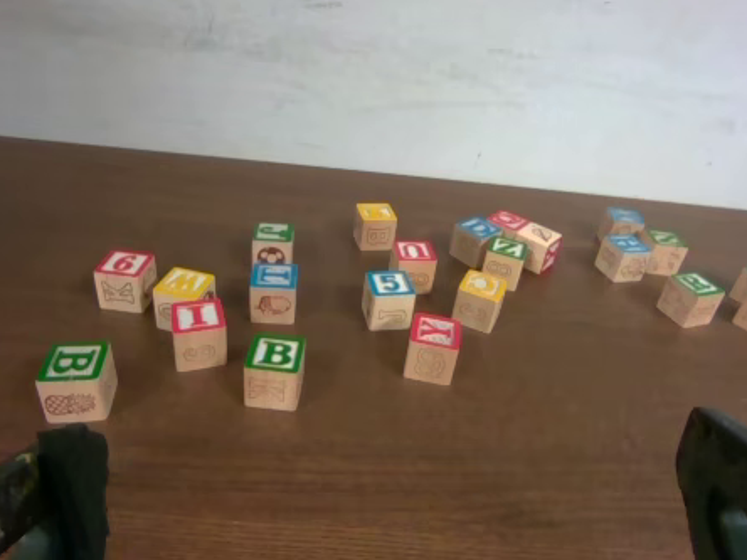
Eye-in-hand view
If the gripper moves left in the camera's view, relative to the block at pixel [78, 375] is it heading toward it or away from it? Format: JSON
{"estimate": "toward it"}

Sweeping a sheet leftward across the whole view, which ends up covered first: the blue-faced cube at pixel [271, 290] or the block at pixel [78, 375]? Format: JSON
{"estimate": "the blue-faced cube"}

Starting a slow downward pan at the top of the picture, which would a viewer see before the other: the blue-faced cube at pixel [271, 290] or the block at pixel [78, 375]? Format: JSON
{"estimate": "the blue-faced cube"}

